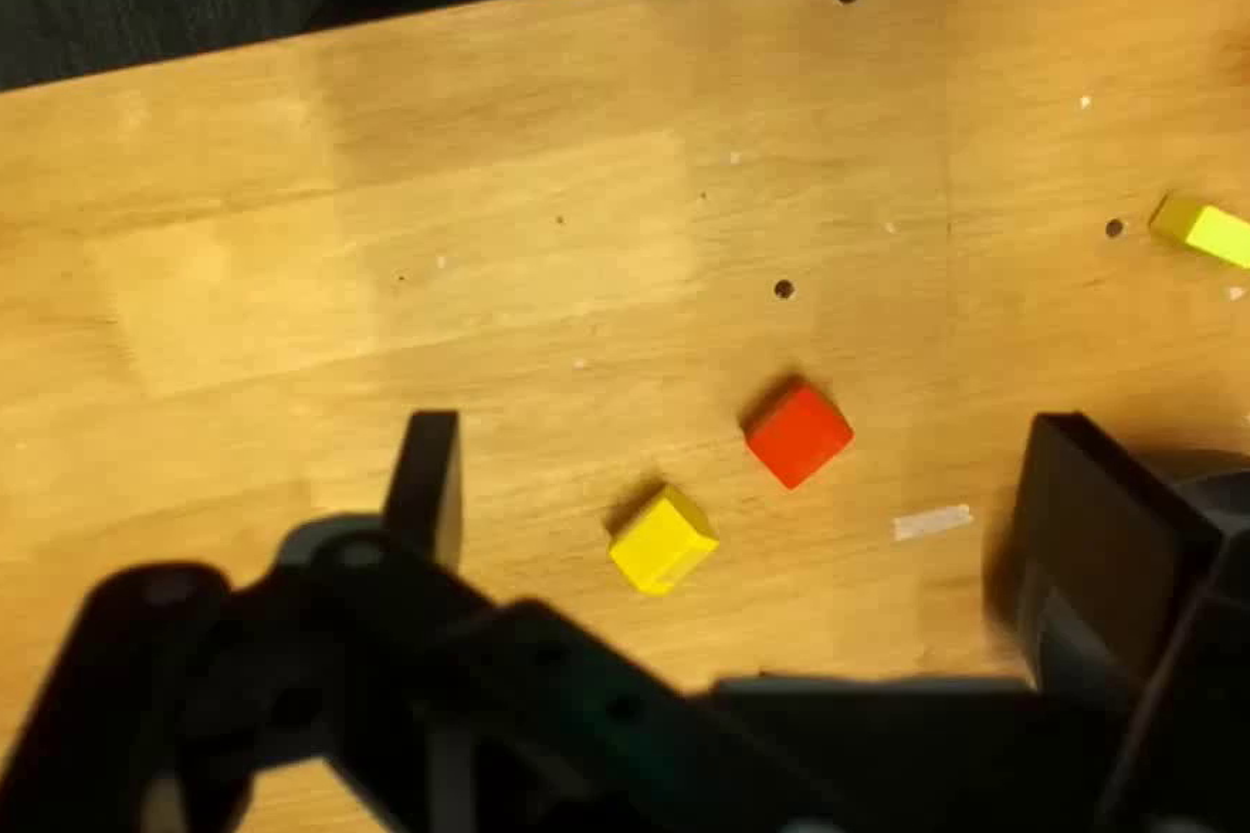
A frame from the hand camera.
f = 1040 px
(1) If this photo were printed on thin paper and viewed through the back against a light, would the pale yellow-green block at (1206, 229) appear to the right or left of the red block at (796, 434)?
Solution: left
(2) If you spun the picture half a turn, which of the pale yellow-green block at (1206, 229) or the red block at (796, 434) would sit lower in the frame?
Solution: the pale yellow-green block
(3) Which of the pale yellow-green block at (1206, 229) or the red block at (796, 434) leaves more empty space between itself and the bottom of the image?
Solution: the pale yellow-green block
